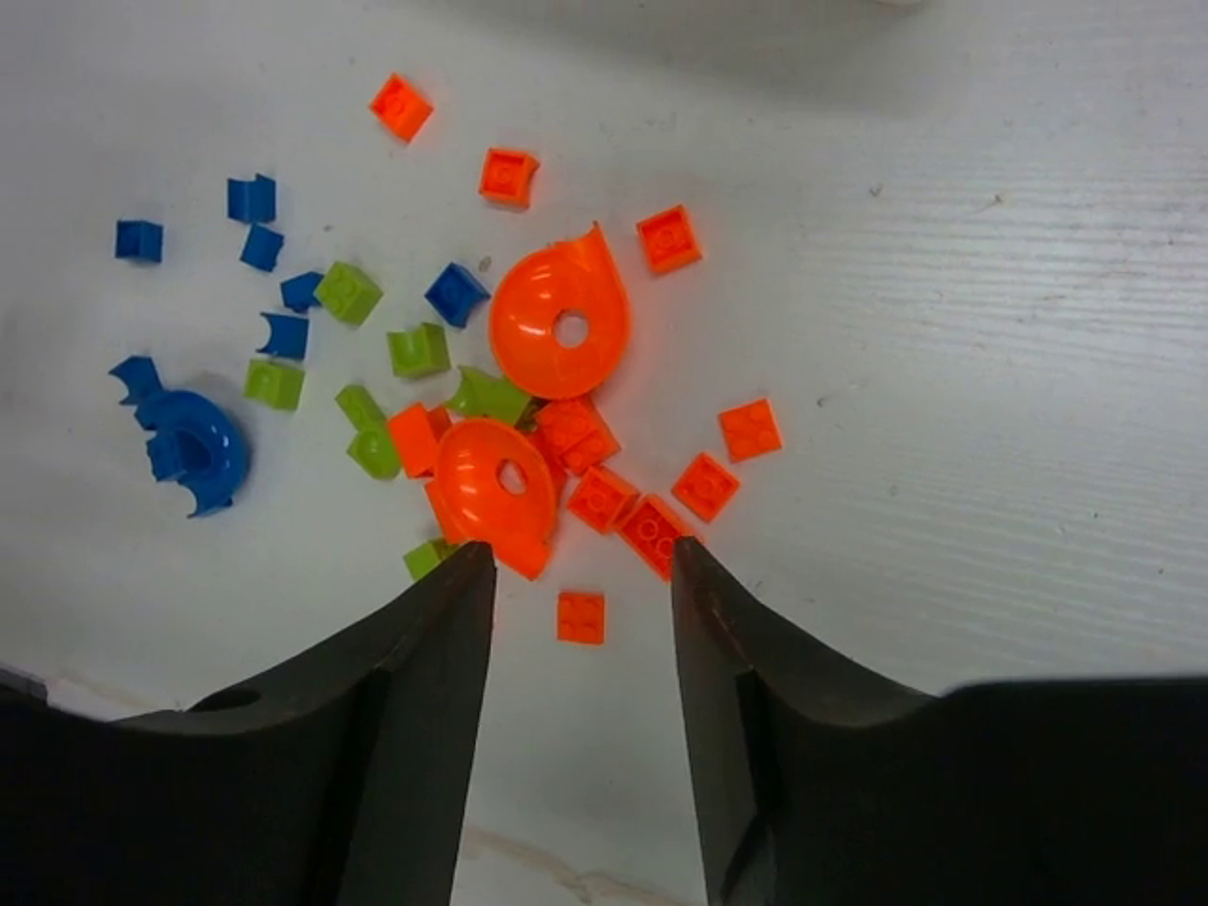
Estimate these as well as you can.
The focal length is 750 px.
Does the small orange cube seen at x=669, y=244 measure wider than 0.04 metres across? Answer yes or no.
no

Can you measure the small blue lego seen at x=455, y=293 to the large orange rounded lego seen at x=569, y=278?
about 0.046 metres

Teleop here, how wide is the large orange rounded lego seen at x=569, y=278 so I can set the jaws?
about 0.046 metres

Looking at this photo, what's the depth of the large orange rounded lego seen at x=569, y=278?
about 0.235 metres

